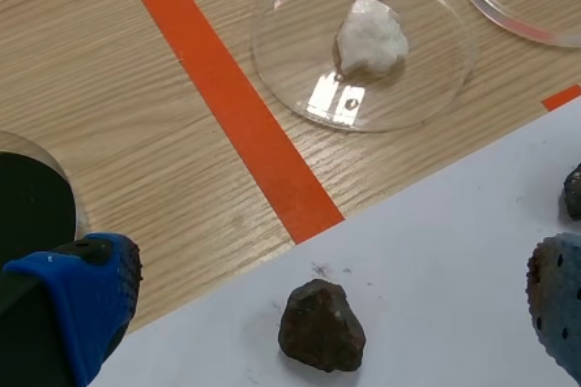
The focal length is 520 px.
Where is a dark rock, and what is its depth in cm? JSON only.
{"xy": [323, 323], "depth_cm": 14.8}
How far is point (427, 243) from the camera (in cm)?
17.8
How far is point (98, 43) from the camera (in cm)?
21.5
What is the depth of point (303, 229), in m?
0.181
